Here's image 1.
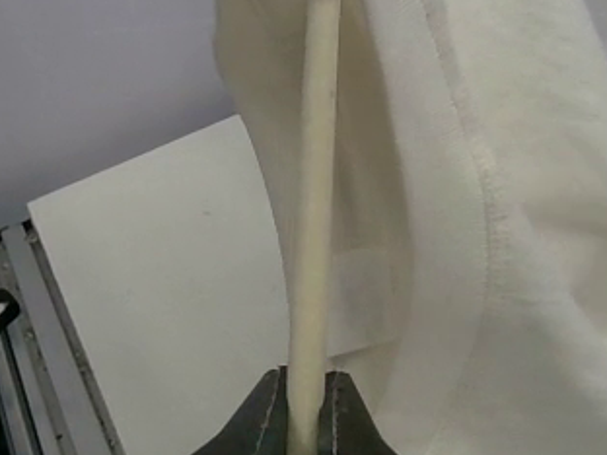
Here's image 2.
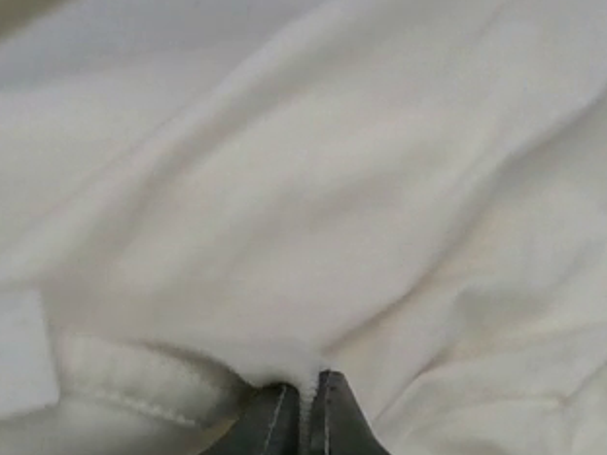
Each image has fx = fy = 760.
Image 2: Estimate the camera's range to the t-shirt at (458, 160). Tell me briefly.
Around 286 millimeters.
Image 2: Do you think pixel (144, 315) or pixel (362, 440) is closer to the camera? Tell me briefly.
Pixel (362, 440).
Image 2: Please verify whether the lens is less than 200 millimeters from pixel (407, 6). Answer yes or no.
No.
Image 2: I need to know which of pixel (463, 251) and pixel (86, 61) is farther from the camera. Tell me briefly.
Pixel (86, 61).
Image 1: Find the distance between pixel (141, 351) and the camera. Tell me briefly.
530 millimeters.
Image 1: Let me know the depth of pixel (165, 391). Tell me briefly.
490 millimeters from the camera.
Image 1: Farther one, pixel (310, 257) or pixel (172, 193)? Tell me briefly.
Pixel (172, 193) is deeper.
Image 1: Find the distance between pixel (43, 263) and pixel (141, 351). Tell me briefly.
The distance is about 195 millimeters.
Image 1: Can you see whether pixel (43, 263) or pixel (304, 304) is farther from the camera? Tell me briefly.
Pixel (43, 263) is further.
